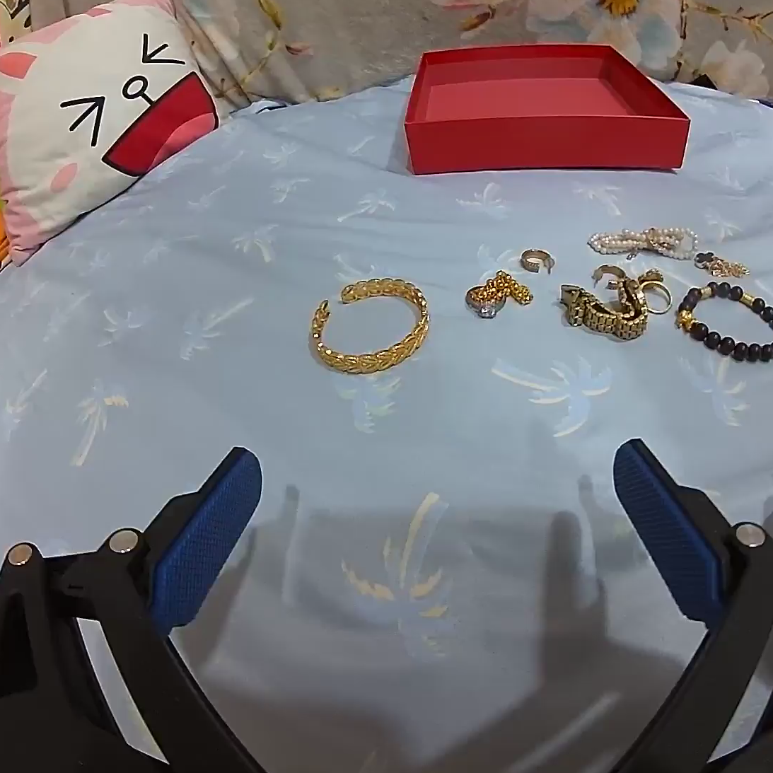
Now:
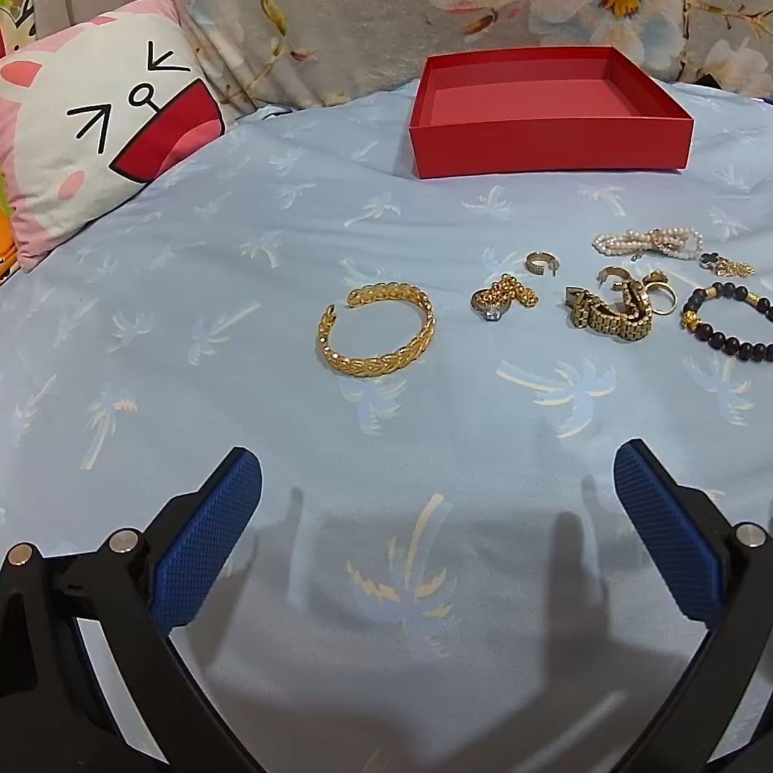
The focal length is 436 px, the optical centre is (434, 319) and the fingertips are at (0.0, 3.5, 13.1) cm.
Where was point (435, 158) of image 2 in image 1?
[430, 154]
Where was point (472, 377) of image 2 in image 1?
[466, 375]
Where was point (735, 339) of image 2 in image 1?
[730, 339]
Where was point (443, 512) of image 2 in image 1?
[438, 511]
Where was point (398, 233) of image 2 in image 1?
[392, 229]
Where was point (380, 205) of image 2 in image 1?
[375, 201]
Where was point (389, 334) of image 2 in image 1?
[383, 330]
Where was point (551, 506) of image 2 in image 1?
[547, 505]
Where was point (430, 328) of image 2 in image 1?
[424, 325]
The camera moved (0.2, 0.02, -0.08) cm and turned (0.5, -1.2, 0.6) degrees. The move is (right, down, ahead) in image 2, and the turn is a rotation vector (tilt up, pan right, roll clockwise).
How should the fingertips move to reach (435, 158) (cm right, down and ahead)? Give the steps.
Same point in image 1: (430, 154)
Lens distortion: small
Corrected for the turn = (430, 154) rotated by (-0.5, 1.2, -0.6) degrees = (437, 158)
Parallax in x = 437 - 435 = 2 px, too small to triangulate
Depth by eye ≈ 34.1 cm
Right of the camera ≈ 0.1 cm
Down from the camera ≈ -13.2 cm
From the fingertips = (right, down, depth) - fingertips = (0.1, -13.2, 34.1) - (0.0, 3.5, 13.1) = (0.1, -16.7, 21.0) cm
Is that point where the fingertips would close? no
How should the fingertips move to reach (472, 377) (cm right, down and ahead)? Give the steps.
Same point in image 1: (466, 375)
Lens distortion: small
Corrected for the turn = (466, 375) rotated by (-0.5, 1.2, -0.6) degrees = (476, 379)
Parallax in x = 476 - 472 = 4 px, too small to triangulate
Depth by eye ≈ 18.7 cm
Right of the camera = (x - centre x) × depth / focal length = (472 - 434) × 18.7 / 436 = 1.6 cm
Down from the camera = (y - centre y) × depth / focal length = (377 - 319) × 18.7 / 436 = 2.5 cm
From the fingertips = (right, down, depth) - fingertips = (1.6, 2.5, 18.7) - (0.0, 3.5, 13.1) = (1.6, -1.0, 5.6) cm
Is that point where the fingertips would close? no
